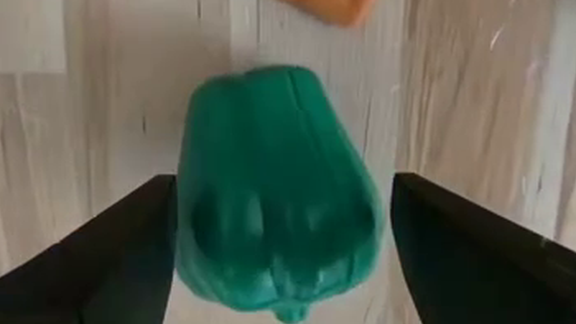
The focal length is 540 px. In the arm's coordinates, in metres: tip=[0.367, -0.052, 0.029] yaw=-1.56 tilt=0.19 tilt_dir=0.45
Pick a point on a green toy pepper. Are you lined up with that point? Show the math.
Green toy pepper: at (277, 208)
Where the gripper would land: (292, 194)
Error right in the image ≈ -0.003 m
Error up in the image ≈ 0.000 m
Image right, in the arm's axes = (cos(yaw), sin(yaw)) = (cos(-1.56), sin(-1.56)) = (0.011, -1.000)
Image up, in the arm's axes = (-sin(yaw), cos(yaw)) = (1.000, 0.011)
Move = error right × image right + error up × image up = -0.003 × (0.011, -1.000) + 0.000 × (1.000, 0.011) = (0.000, 0.003) m
New position = tip + move = (0.367, -0.052) + (0.000, 0.003) = (0.367, -0.049) m
Length of the move = √(0.000² + 0.003²) = 0.003 m
Lined up (within 0.02 m)? 0.003 < 0.02, so yes
